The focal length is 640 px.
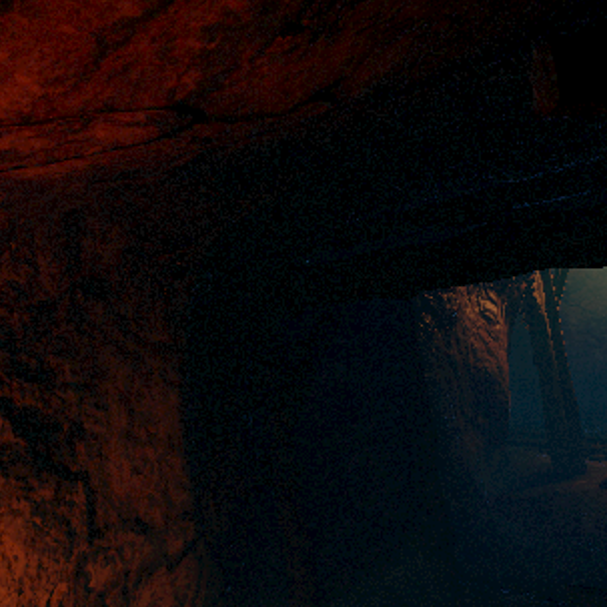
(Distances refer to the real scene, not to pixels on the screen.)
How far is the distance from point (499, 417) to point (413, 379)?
426cm

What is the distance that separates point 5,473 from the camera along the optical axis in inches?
158

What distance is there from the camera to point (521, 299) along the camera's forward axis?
12080 millimetres

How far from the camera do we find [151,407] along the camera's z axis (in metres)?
4.90

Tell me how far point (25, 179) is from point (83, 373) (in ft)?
6.18

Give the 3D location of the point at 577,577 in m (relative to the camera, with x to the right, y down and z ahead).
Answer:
(3.23, 3.27, 8.03)

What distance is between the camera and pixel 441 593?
753cm

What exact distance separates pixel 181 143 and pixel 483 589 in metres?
7.19

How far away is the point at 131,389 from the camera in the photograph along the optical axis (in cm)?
484

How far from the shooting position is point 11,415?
4.05m

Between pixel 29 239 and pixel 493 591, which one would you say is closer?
pixel 29 239

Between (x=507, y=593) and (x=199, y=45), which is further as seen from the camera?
(x=507, y=593)

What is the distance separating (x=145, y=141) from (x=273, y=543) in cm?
513

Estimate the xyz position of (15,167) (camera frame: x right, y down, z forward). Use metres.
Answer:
(-1.24, -0.58, 2.63)

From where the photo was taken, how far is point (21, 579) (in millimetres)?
4115

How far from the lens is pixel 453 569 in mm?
7845

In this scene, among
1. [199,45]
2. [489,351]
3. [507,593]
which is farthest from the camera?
[489,351]

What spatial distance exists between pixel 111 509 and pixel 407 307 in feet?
14.2

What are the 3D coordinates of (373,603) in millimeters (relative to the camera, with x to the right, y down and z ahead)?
(744, 3346, 7278)

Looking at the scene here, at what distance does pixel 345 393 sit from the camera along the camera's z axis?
7.17 meters

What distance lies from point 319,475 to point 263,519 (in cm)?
71

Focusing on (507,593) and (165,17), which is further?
(507,593)

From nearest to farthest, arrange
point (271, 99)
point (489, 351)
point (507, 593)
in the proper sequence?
point (271, 99) < point (507, 593) < point (489, 351)
